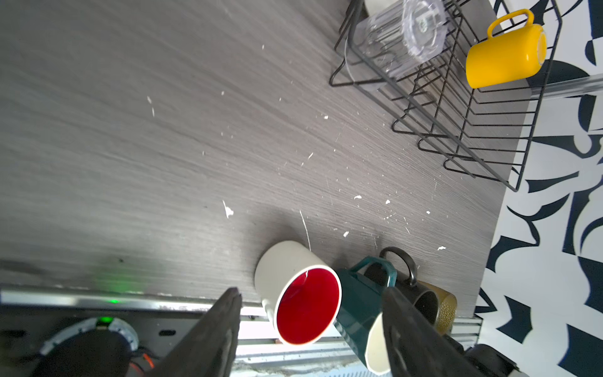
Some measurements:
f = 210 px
[request] Could you tell me how far apart the surface at (224, 226) and the red-lined mug near (301, 293) really are in millimeters?
[reply] 134 mm
[request] What distance separates the red-lined mug near (301, 293) from the camera in millimeters?
[reply] 284 mm
[request] What is the depth value of the surface at (488, 235) in millimeters?
[reply] 601 mm
[request] Depth estimate for the surface at (479, 327), please. (in millimeters)
[reply] 637 mm
